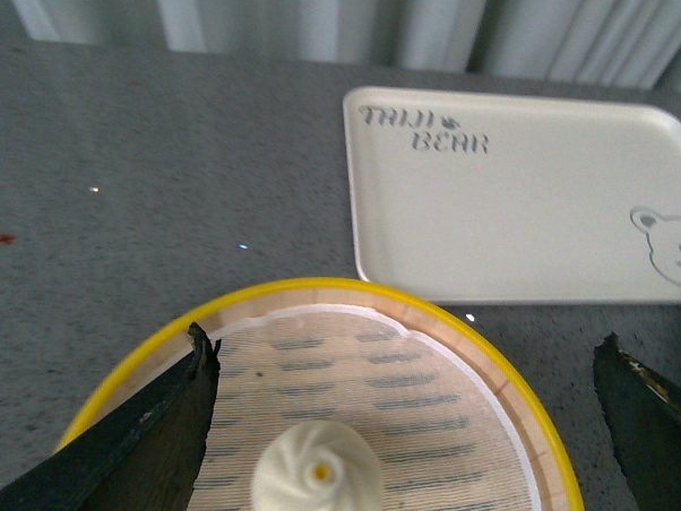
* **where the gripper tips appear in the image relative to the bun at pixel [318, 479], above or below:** above
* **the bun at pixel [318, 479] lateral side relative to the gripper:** left
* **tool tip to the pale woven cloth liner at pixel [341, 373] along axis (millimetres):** 112
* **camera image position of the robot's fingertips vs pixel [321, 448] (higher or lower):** higher
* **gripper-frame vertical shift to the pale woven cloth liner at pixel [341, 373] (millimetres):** down 110
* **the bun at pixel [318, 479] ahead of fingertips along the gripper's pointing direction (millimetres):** 42
